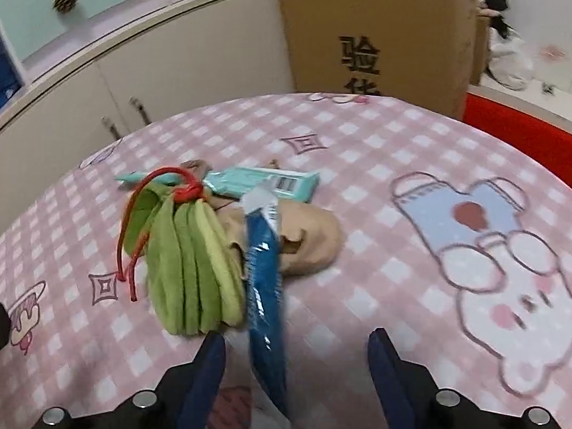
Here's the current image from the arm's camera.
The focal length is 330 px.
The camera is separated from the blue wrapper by 12 cm.
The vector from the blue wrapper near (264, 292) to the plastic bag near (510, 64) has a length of 118 cm.
